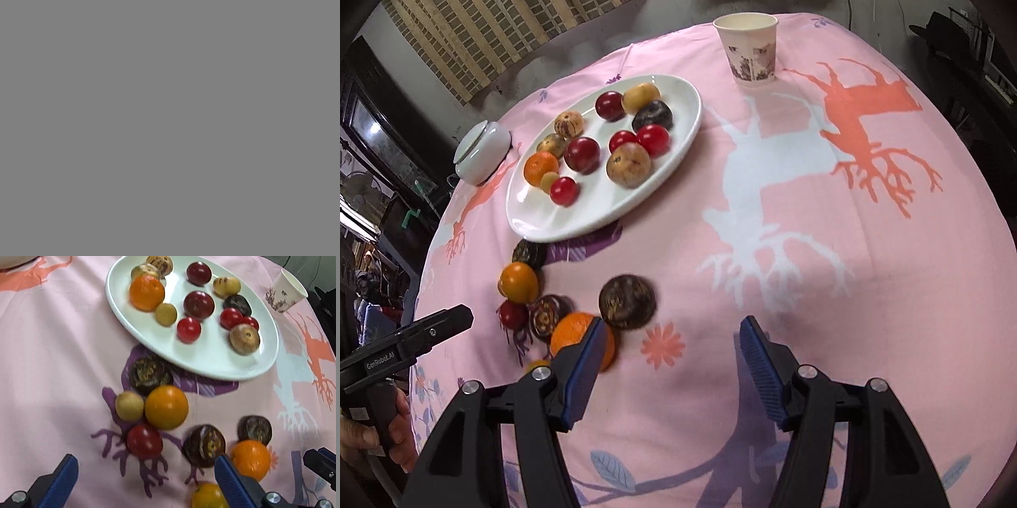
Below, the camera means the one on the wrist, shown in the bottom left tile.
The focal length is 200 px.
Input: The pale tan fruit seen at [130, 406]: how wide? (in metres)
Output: ~0.025 m
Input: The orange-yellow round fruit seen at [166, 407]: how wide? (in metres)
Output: ~0.039 m
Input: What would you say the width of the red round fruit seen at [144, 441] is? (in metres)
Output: ~0.034 m
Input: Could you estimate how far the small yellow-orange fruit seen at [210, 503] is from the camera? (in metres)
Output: ~0.153 m
